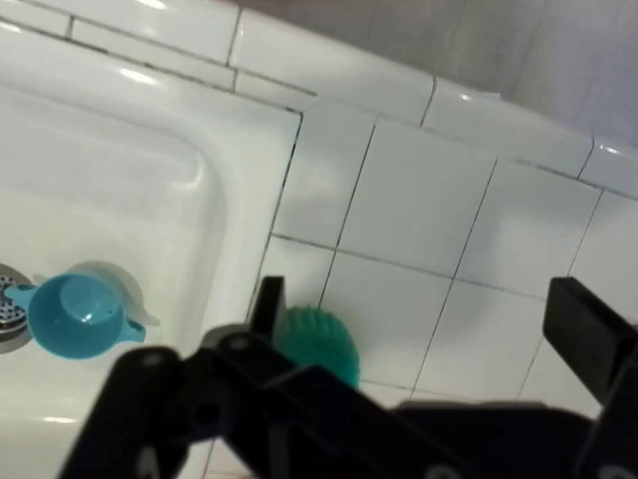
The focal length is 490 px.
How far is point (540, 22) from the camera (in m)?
1.268
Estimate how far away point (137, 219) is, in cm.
54.9
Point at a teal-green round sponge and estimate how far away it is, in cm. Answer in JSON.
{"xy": [312, 340], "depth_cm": 37.3}
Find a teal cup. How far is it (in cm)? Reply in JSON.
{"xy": [78, 321], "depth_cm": 56.6}
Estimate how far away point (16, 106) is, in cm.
49.4
